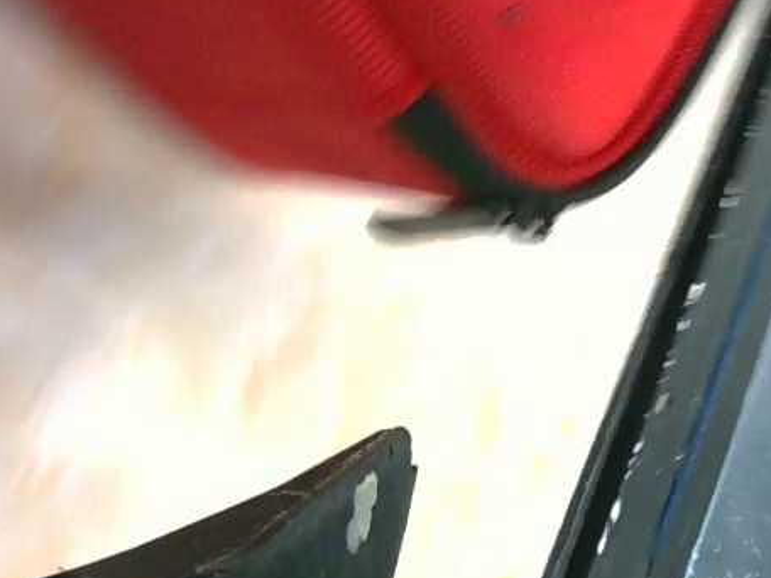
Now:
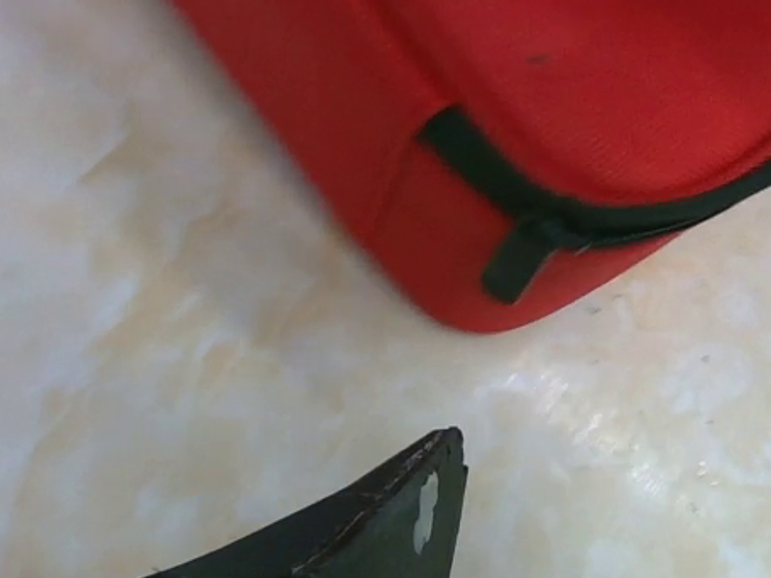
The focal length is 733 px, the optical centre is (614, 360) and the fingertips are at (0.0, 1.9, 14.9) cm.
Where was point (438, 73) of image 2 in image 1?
[416, 51]
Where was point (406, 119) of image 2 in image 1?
[375, 103]
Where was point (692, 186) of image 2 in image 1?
[607, 153]
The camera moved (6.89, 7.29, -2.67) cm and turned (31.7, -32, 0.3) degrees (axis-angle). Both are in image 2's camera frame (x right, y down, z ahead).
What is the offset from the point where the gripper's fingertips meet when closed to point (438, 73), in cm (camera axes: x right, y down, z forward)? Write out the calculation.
Same point in image 1: (416, 51)
Lens distortion: small
With the camera's turn undone = (416, 51) rotated by (-31.7, 32, -0.3) degrees = (846, 483)
Disparity in y = 483 − 73 = 410 px
Pixels from centre = 483 − 360 = 123 px
Depth = (focal length × move down − pixels from centre × move ahead) ÷ disparity = (733 × 7.29 − 123 × (-2.67)) ÷ 410 = (5343.57 − (-328.41)) ÷ 410 = 5671.98 ÷ 410 = 13.8 cm
Right of the camera = (x − centre x) × depth ÷ focal length = (438 − 614) × 13.8 ÷ 733 = -3.3 cm
Down from the camera = (y − centre y) × depth ÷ focal length = (73 − 360) × 13.8 ÷ 733 = -5.4 cm
From the fingertips = (right, down, depth) − fingertips = (-3.3, -5.4, 13.8) − (0.0, 1.9, 14.9) = (-3.3, -7.3, -1.1) cm
If I closed now, would that point be between the fingertips? no
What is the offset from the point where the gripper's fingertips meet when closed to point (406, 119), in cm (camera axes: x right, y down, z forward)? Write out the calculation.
Same point in image 1: (375, 103)
Lens distortion: small
With the camera's turn undone = (375, 103) rotated by (-31.7, 32, -0.3) degrees = (808, 533)
Disparity in y = 533 − 119 = 414 px
Pixels from centre = 533 − 360 = 173 px
Depth = (focal length × move down − pixels from centre × move ahead) ÷ disparity = (733 × 7.29 − 173 × (-2.67)) ÷ 414 = (5343.57 − (-461.91)) ÷ 414 = 5805.48 ÷ 414 = 14.0 cm
Right of the camera = (x − centre x) × depth ÷ focal length = (406 − 614) × 14.0 ÷ 733 = -4.0 cm
Down from the camera = (y − centre y) × depth ÷ focal length = (119 − 360) × 14.0 ÷ 733 = -4.6 cm
From the fingertips = (right, down, depth) − fingertips = (-4.0, -4.6, 14.0) − (0.0, 1.9, 14.9) = (-4.0, -6.5, -0.9) cm
If I closed now, would that point be between the fingertips? no
